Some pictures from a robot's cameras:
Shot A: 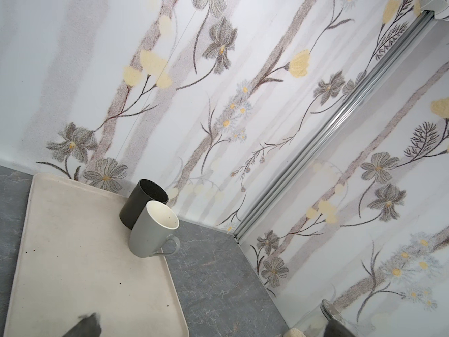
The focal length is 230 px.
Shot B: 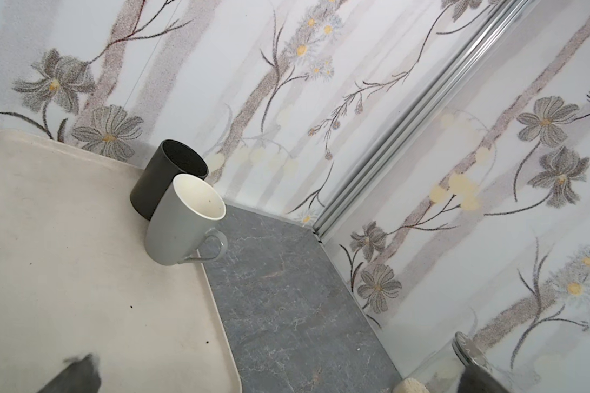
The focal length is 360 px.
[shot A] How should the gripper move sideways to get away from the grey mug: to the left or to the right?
right
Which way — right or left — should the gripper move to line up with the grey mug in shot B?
left
